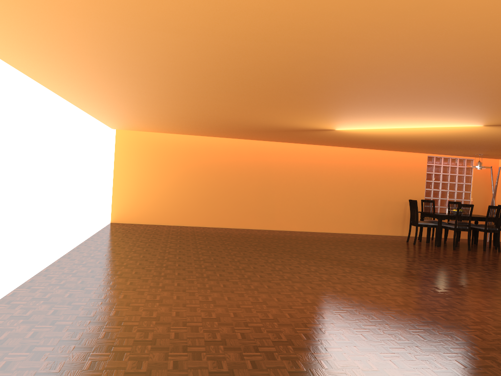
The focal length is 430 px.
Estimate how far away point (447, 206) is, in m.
7.91
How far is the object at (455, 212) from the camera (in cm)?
805.3
